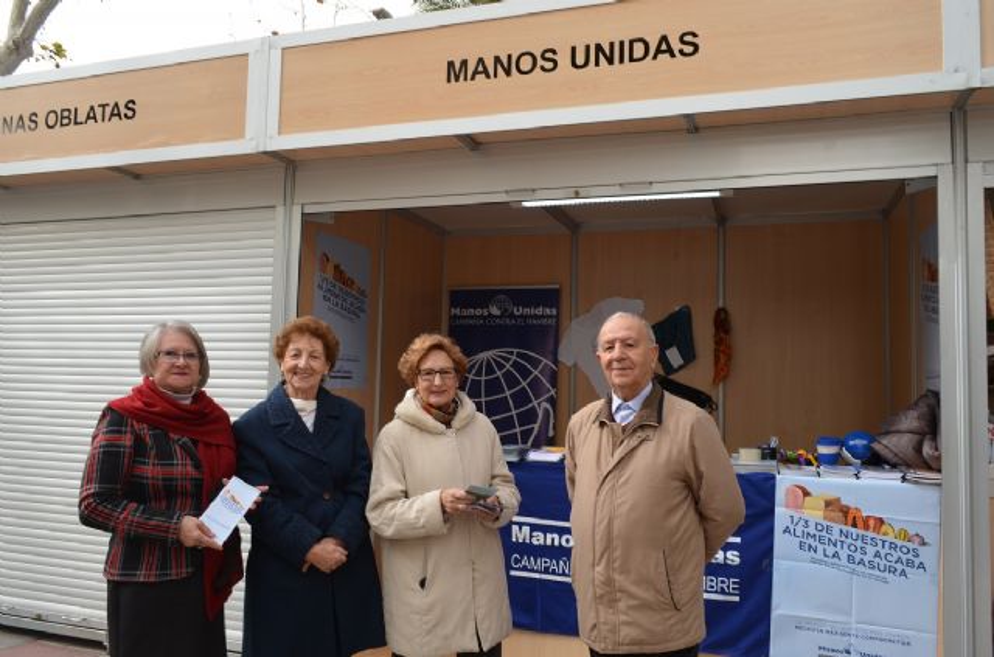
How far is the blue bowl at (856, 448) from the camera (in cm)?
401.2
